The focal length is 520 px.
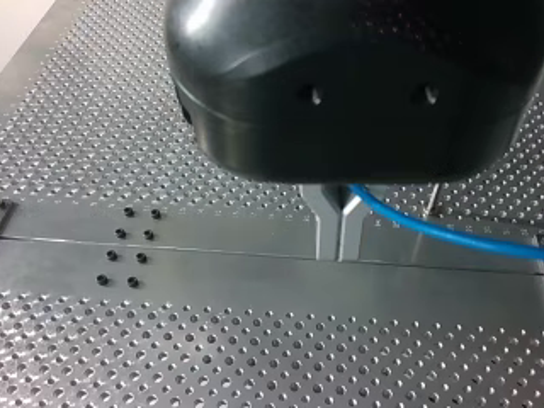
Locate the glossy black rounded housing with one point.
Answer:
(361, 84)

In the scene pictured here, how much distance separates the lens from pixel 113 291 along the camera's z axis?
51.5cm

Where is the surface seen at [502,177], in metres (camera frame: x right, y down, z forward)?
(0.278, -0.032, 0.612)

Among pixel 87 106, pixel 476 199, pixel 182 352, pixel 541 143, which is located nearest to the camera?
pixel 182 352

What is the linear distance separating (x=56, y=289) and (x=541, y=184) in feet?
1.801

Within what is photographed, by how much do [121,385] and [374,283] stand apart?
25.4cm

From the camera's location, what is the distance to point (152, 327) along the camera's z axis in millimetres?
487

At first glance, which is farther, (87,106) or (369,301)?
(87,106)

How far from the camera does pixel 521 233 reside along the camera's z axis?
554mm

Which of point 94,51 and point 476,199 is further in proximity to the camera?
point 94,51

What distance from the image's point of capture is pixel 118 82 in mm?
751

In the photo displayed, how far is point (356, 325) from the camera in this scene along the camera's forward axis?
483 millimetres

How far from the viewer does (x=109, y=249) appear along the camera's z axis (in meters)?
0.550

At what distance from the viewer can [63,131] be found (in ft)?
2.230

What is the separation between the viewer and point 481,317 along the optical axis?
1.594 ft

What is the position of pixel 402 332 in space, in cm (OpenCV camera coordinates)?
(12.2, 12.1, 47.7)

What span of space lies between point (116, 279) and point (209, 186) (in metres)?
0.154

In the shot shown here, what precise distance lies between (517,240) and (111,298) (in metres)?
0.427
